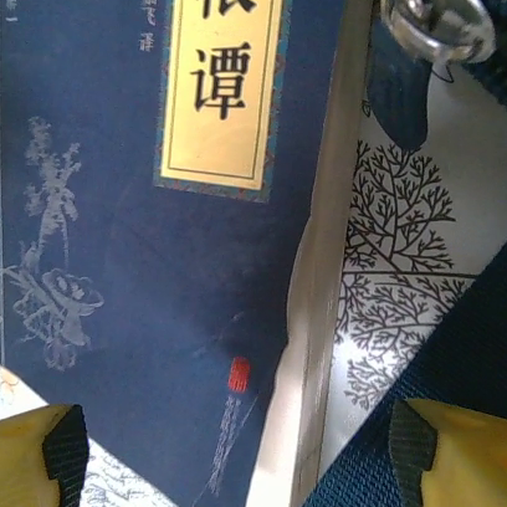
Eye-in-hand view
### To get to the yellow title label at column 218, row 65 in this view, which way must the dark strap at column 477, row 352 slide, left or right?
Left

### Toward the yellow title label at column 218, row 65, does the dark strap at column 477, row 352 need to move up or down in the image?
Up

